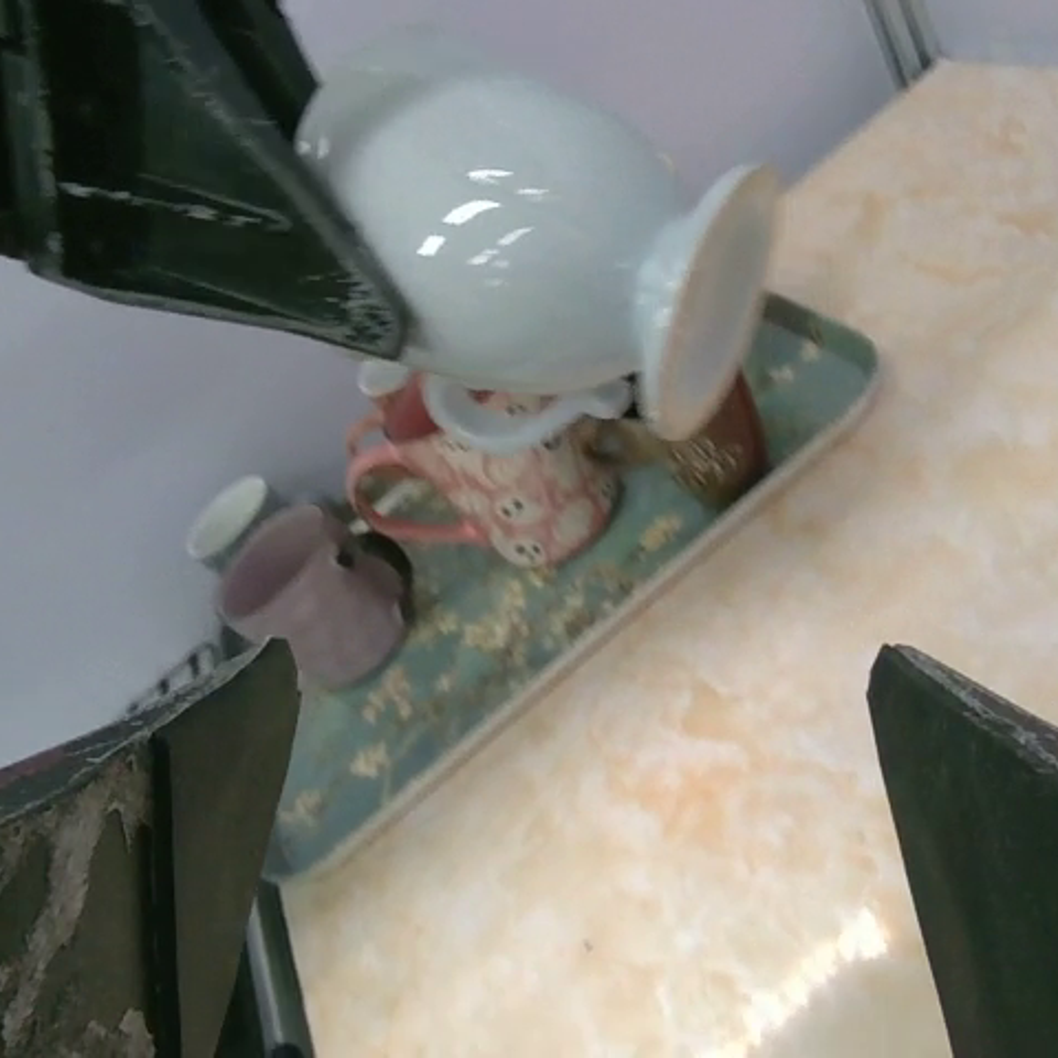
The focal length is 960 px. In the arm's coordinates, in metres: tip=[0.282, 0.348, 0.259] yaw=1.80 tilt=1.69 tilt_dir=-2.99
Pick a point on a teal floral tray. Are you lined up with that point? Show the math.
Teal floral tray: at (510, 622)
Going straight down, the gripper lands: below the image
Offset right in the image ≈ -0.185 m
Offset up in the image ≈ 0.282 m
Image right, in the arm's axes = (cos(yaw), sin(yaw)) = (cos(1.80), sin(1.80)) = (-0.227, 0.974)
Image up, in the arm's axes = (-sin(yaw), cos(yaw)) = (-0.974, -0.227)
Move = offset right × image right + offset up × image up = -0.185 × (-0.227, 0.974) + 0.282 × (-0.974, -0.227) = (-0.233, -0.244) m
Goal = tip + move = (0.282, 0.348) + (-0.233, -0.244) = (0.049, 0.104) m
Distance to move = √((-0.233)² + (-0.244)²) = 0.337 m
Lined up (within 0.02 m)? 0.337 ≥ 0.02, so no
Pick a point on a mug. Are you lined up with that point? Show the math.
Mug: at (530, 497)
Going straight down, the gripper lands: below the image
Offset right in the image ≈ -0.136 m
Offset up in the image ≈ 0.305 m
Image right, in the arm's axes = (cos(yaw), sin(yaw)) = (cos(1.80), sin(1.80)) = (-0.227, 0.974)
Image up, in the arm's axes = (-sin(yaw), cos(yaw)) = (-0.974, -0.227)
Move = offset right × image right + offset up × image up = -0.136 × (-0.227, 0.974) + 0.305 × (-0.974, -0.227) = (-0.266, -0.202) m
Goal = tip + move = (0.282, 0.348) + (-0.266, -0.202) = (0.016, 0.146) m
Distance to move = √((-0.266)² + (-0.202)²) = 0.334 m
Lined up (within 0.02 m)? 0.334 ≥ 0.02, so no
